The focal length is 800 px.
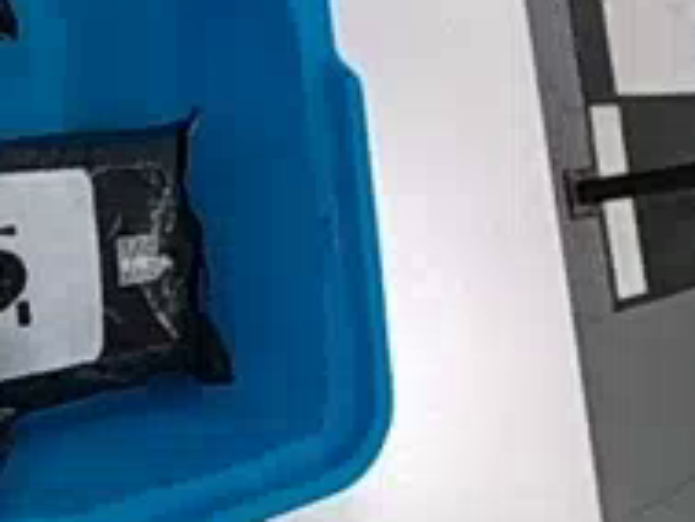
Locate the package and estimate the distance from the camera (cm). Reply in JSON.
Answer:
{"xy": [145, 262], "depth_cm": 23.4}

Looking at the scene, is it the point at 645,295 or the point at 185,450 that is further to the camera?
the point at 645,295

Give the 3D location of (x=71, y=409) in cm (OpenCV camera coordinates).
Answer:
(-8.7, 4.7, 24.8)

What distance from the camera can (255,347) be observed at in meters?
0.252

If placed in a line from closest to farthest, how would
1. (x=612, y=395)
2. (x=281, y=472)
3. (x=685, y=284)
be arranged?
(x=281, y=472) → (x=612, y=395) → (x=685, y=284)

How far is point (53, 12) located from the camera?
0.253 m

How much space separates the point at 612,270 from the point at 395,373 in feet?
4.981

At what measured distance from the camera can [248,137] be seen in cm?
24.8

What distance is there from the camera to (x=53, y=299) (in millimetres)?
217

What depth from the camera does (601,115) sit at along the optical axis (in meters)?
1.760

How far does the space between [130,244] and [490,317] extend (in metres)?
0.194

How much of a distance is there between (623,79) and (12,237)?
180.7cm

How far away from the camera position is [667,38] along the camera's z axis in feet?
6.370

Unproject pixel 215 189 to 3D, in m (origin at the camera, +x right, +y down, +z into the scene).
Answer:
(-0.044, -0.024, 0.260)

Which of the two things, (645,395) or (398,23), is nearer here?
(398,23)

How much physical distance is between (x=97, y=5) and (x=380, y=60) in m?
0.126

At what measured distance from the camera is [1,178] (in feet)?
0.680

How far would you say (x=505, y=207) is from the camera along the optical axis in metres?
0.385
